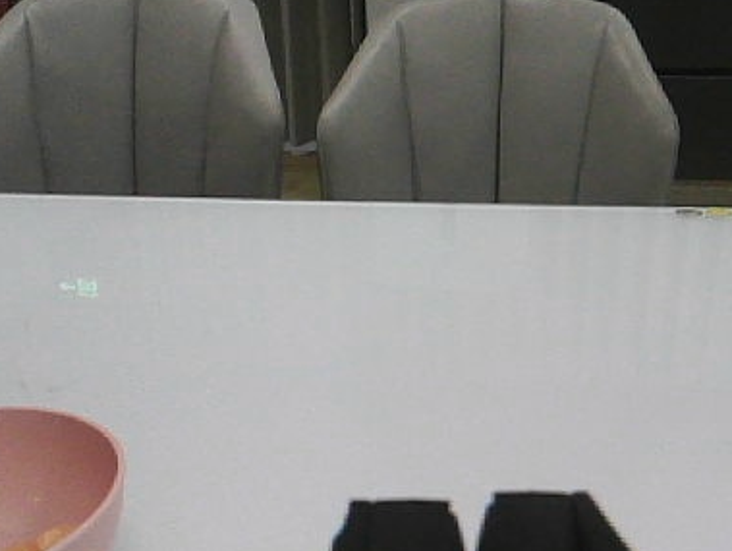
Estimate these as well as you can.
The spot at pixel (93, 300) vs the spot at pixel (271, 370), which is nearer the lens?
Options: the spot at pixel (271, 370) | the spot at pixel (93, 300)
the spot at pixel (271, 370)
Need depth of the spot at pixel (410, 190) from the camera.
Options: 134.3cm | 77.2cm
134.3cm
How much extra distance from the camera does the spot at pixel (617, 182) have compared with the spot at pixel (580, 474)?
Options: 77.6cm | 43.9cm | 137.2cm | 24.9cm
77.6cm
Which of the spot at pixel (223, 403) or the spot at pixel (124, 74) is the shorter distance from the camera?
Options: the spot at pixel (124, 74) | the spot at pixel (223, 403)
the spot at pixel (223, 403)
